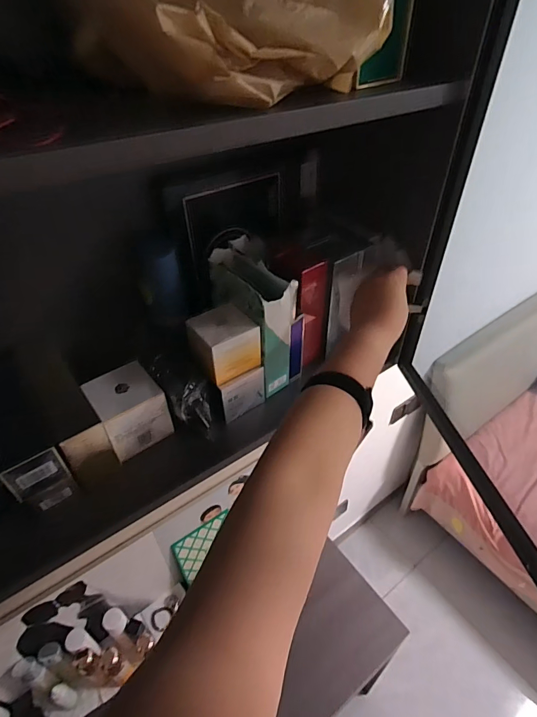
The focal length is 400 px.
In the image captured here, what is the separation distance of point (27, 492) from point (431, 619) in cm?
197.3

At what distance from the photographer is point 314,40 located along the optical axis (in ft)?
0.94

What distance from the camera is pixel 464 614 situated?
178.2 centimetres

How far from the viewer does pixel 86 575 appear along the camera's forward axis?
2.918 feet

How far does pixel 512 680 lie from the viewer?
5.445ft

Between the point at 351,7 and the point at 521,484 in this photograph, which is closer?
the point at 351,7

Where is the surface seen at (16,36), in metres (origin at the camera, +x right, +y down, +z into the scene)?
(-0.207, -0.264, 0.327)

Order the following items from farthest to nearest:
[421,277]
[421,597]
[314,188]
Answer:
[421,597] → [314,188] → [421,277]

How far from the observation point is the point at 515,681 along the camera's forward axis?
166.2cm

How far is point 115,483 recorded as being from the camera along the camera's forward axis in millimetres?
504

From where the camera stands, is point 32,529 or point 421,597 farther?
point 421,597

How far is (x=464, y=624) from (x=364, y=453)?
87.5 centimetres

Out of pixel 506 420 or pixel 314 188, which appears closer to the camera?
pixel 314 188

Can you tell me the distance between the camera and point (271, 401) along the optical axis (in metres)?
0.59

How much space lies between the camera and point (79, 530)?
0.48 metres

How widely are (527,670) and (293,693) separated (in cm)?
130.2

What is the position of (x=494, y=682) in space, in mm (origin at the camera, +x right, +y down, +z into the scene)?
(941, 1347, 1658)

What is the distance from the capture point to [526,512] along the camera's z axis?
5.531ft

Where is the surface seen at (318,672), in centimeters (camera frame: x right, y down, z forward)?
(12.7, 80.0, 101.7)

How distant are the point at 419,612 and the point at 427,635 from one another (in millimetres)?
89

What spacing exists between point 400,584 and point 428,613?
9.87 inches

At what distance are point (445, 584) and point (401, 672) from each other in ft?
1.34

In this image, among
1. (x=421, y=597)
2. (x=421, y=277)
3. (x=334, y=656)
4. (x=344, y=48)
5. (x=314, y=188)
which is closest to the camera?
(x=344, y=48)
